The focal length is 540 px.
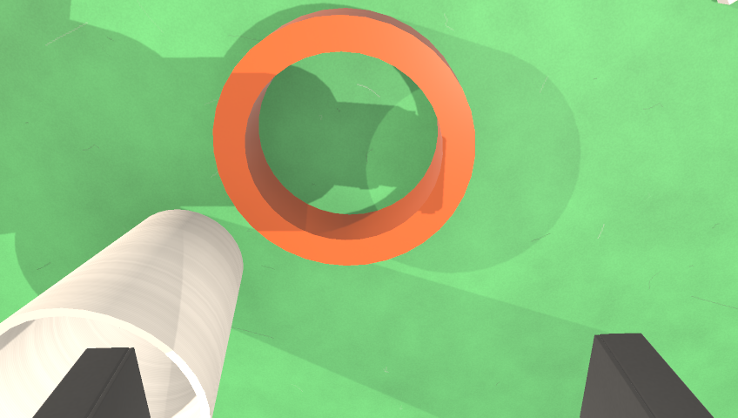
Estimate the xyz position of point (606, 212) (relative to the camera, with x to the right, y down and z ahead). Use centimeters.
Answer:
(10.6, 0.2, 24.1)

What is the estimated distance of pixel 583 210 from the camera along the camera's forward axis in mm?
241

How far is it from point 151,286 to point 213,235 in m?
0.058

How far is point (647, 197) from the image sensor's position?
0.237 m

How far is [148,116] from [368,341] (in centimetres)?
15.0

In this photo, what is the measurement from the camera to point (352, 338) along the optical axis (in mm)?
276

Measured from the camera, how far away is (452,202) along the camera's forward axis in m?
0.215

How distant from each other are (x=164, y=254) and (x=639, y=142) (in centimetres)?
19.7

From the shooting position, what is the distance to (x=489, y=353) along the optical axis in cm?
27.8

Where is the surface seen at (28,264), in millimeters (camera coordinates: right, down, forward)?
(-166, 27, 264)

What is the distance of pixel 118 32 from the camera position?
21.5 centimetres

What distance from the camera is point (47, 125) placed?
23.3cm

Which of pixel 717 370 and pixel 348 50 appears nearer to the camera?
pixel 348 50

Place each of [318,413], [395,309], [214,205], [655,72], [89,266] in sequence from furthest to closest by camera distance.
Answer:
[318,413] → [395,309] → [214,205] → [655,72] → [89,266]

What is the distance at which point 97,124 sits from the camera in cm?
23.2

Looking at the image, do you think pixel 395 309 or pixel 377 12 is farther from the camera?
pixel 395 309

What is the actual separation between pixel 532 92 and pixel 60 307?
0.185 m

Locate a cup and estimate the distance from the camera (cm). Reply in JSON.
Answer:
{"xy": [144, 296], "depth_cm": 17.6}
